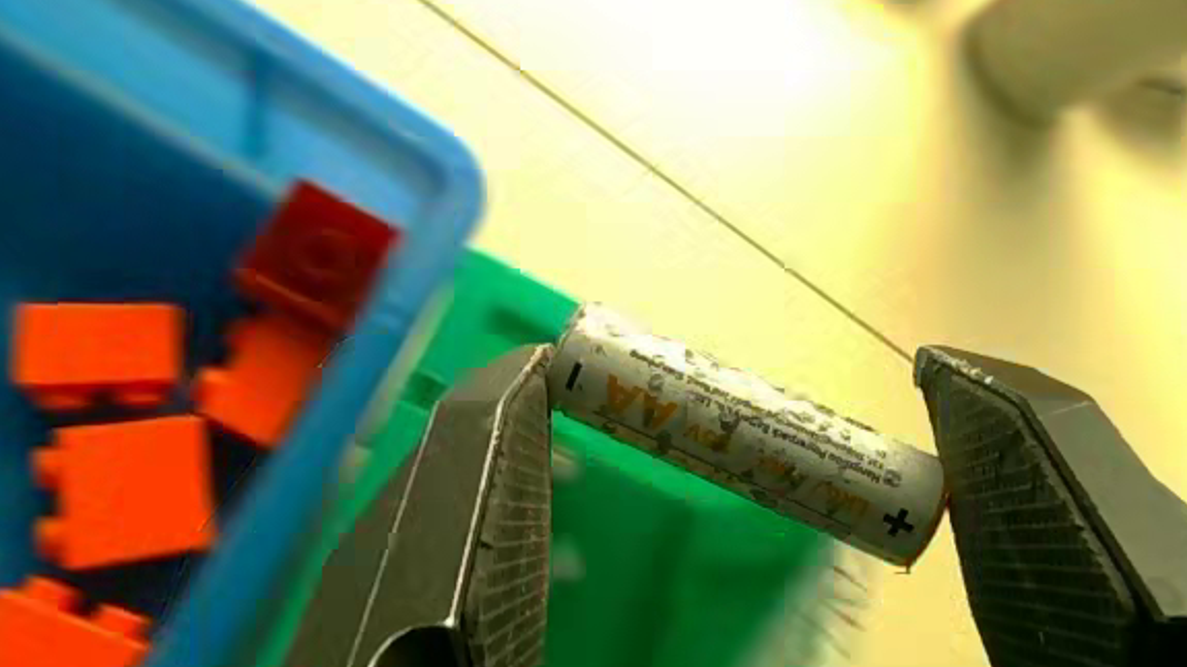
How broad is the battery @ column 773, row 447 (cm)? 1.3 centimetres
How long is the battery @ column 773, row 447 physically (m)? 0.048 metres
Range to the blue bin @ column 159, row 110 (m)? 0.205 metres
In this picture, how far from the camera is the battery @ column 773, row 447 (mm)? 95 millimetres
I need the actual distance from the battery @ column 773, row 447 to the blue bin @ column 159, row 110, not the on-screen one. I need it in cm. 18.8 centimetres
